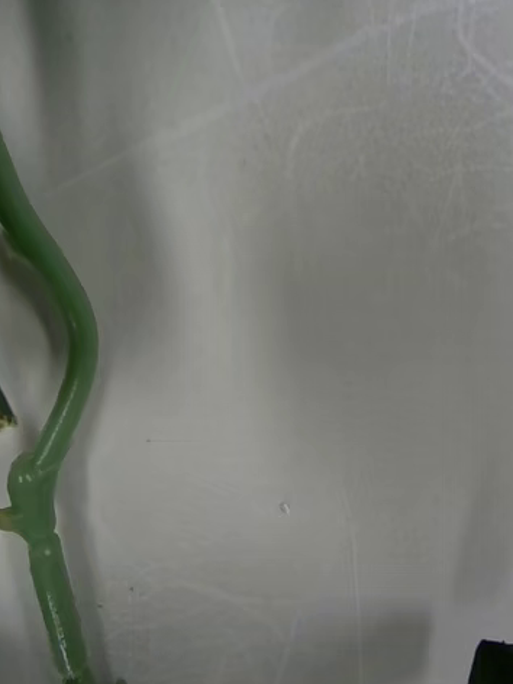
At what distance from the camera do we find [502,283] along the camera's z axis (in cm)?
9.9

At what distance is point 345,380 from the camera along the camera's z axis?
99mm

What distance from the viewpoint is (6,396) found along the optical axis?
89mm

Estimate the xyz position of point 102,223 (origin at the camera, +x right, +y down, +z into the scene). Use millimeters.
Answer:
(-23, -18, 85)

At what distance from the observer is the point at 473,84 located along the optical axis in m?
0.09

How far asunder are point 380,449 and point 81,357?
55 mm

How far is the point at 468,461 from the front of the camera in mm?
107

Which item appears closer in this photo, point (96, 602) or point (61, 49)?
point (61, 49)

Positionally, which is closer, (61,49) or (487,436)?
(61,49)

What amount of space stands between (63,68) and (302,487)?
7.7 centimetres

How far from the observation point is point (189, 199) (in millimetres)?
87

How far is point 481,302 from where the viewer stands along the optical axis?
0.325ft

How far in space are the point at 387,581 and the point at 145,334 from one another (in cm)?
6.9

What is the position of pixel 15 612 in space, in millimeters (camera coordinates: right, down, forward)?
(-45, 51, 100)

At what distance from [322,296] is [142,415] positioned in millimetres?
36

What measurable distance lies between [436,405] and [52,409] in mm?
66

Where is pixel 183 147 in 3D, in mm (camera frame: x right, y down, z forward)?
(-11, -29, 85)

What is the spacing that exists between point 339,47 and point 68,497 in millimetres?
83

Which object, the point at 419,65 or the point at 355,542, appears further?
the point at 355,542

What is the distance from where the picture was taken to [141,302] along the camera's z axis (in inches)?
3.52

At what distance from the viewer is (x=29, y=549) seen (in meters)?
0.09
